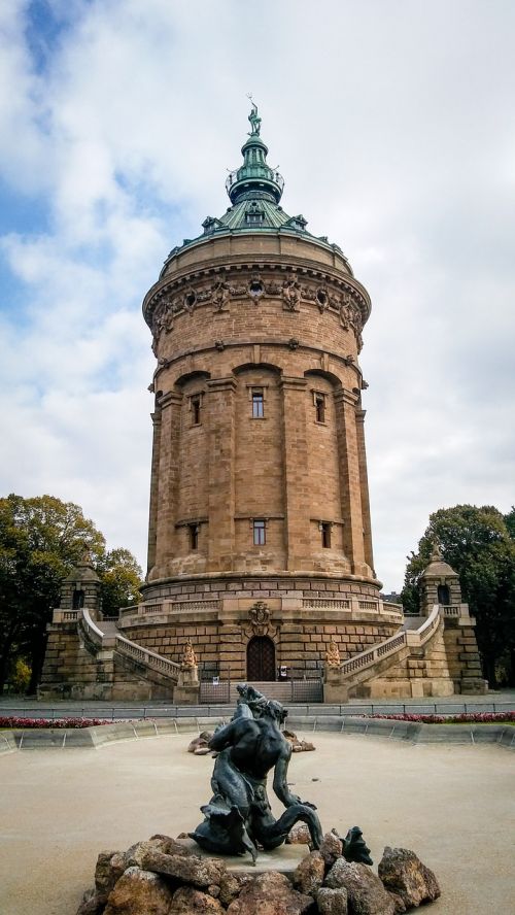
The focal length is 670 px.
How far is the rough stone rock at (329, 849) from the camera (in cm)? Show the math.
Endpoints: (330, 831), (330, 868)
True span ≈ 33.8 cm
Apparent span = 868 - 831 = 37 px
Distance from the camera = focal length · true span / apparent span = 670 · 33.8 / 37 = 612.1 cm
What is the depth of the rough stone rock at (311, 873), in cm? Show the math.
Endpoints: (312, 851), (312, 895)
True span ≈ 37.8 cm
Apparent span = 895 - 851 = 44 px
Distance from the camera = focal length · true span / apparent span = 670 · 37.8 / 44 = 575.6 cm
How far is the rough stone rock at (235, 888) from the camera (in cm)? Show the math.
Endpoints: (249, 873), (225, 907)
True span ≈ 34.6 cm
Apparent span = √((249 - 225)² + (907 - 873)²) = 42 px
Distance from the camera = focal length · true span / apparent span = 670 · 34.6 / 42 = 552.0 cm
